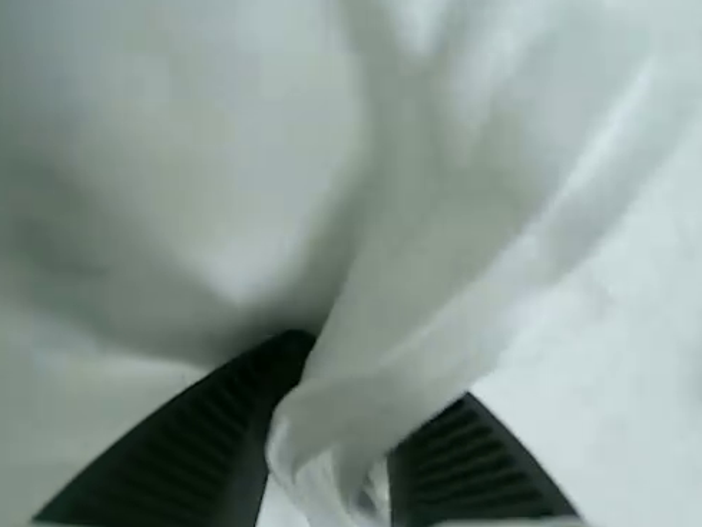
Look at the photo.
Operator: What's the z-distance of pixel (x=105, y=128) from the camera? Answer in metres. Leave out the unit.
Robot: 0.089
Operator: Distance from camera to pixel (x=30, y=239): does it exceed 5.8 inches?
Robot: no
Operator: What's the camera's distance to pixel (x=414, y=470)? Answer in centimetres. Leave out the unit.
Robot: 9.3
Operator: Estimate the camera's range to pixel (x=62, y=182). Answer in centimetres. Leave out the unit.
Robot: 9.5
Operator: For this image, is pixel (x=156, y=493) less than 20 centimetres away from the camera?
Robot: yes
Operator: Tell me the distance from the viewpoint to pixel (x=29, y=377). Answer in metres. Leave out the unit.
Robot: 0.127
